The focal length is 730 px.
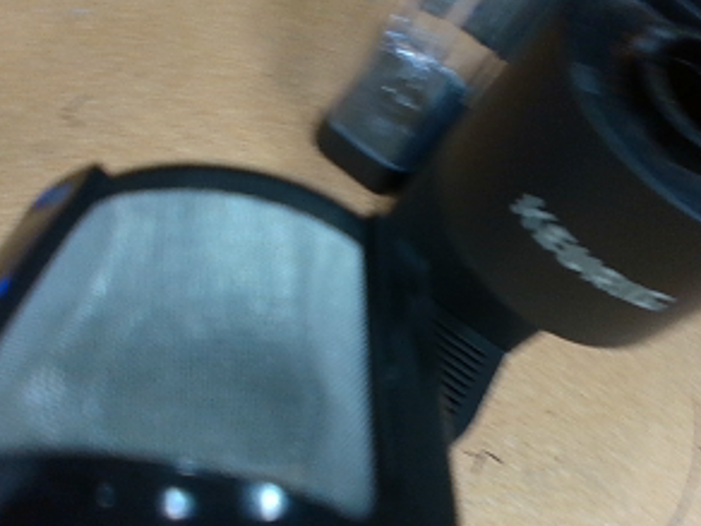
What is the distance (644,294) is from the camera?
0.229 meters

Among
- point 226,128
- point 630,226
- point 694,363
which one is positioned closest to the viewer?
point 630,226

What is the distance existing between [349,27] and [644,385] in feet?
1.167

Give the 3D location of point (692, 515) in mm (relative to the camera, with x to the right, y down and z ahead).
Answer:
(227, 167, 489)

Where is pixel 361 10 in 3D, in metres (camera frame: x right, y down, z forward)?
(0.009, -0.209, 0.609)

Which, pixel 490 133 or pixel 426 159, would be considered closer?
pixel 490 133

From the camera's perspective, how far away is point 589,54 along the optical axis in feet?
0.719

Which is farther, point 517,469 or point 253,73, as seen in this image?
point 253,73

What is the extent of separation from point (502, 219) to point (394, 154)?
0.827ft

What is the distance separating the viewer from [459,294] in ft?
1.453

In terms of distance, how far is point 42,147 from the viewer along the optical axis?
445mm

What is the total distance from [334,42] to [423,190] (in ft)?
0.721

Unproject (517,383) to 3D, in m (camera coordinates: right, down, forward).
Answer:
(0.111, 0.080, 0.488)

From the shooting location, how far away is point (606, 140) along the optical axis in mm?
204

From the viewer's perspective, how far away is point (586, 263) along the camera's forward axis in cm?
22.9

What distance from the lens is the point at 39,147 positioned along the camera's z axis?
445 mm

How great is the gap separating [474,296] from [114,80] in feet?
0.893

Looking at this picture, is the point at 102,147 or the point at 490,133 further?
the point at 102,147

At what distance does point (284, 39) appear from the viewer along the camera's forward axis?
1.841 ft

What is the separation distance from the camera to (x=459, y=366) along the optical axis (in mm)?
442

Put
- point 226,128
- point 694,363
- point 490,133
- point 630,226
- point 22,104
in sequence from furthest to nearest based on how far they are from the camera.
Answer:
point 694,363, point 226,128, point 22,104, point 490,133, point 630,226

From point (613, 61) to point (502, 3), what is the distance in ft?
0.485
